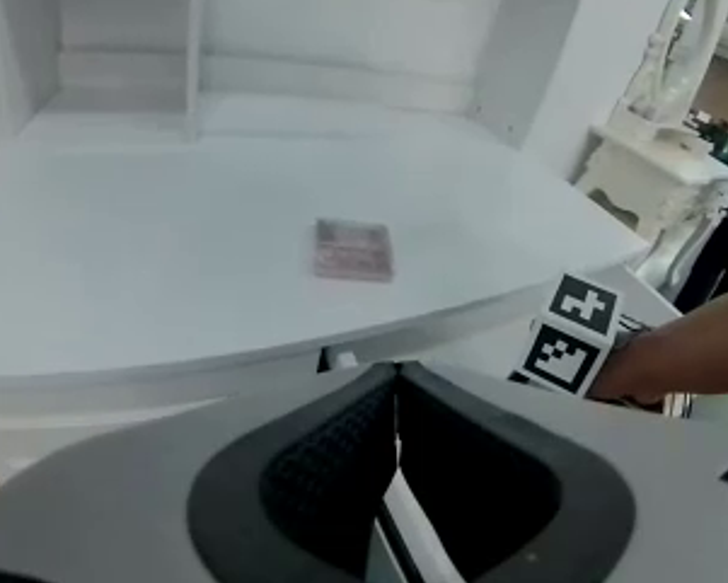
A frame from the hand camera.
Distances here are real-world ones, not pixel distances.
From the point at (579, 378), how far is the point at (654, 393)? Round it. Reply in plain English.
Approximately 7cm.
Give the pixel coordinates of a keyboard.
This photo doesn't show any keyboard.
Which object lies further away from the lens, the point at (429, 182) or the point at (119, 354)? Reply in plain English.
The farther one is the point at (429, 182).
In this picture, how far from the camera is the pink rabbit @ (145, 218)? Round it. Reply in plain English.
I can't spot any pink rabbit.
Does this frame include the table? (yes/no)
Yes.
